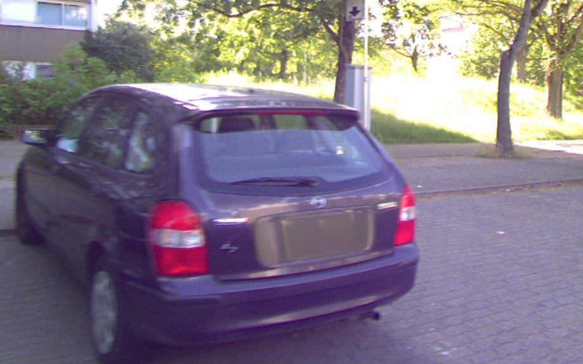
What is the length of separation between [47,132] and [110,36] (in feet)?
93.3

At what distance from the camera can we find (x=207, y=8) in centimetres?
1789

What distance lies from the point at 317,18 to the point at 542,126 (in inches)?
315

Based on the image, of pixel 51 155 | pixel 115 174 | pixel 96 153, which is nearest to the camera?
pixel 115 174

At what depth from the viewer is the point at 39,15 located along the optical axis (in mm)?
30464

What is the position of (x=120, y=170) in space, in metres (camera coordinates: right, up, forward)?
(-0.89, 0.07, 3.38)

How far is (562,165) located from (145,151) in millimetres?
9464

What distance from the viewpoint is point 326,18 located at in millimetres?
15965

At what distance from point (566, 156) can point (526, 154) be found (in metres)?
0.83

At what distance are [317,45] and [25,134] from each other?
3895 centimetres

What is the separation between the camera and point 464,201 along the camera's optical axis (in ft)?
25.7

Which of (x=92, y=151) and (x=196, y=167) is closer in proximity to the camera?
(x=196, y=167)

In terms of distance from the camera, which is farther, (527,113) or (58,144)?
(527,113)

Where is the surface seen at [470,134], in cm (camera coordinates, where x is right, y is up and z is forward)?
(493, 123, 1704)

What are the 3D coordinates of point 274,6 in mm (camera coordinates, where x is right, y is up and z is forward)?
(-481, 4820, 17684)

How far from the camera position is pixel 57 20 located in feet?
101

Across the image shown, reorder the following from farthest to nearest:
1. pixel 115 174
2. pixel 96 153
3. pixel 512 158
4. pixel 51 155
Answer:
pixel 512 158, pixel 51 155, pixel 96 153, pixel 115 174

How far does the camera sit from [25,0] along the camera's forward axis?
30.0 m

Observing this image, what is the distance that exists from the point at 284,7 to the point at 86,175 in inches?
509

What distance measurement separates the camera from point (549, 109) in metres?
21.3

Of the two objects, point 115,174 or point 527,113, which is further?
point 527,113

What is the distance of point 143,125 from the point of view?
3.43 m

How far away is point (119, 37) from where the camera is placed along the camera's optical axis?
31.9 meters
